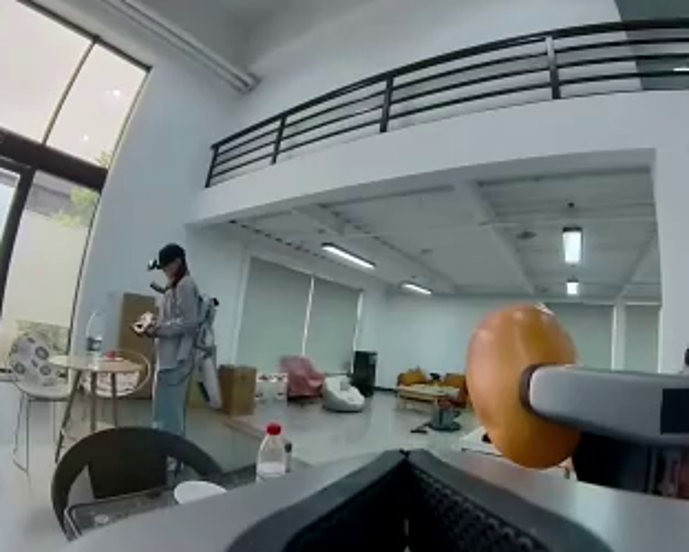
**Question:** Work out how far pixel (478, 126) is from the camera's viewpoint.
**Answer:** 209 cm

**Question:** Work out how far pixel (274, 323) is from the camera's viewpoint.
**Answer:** 581 cm

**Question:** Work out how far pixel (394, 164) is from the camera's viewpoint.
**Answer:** 248 cm

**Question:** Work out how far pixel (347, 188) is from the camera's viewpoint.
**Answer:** 279 cm

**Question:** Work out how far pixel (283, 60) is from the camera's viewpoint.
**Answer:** 418 cm

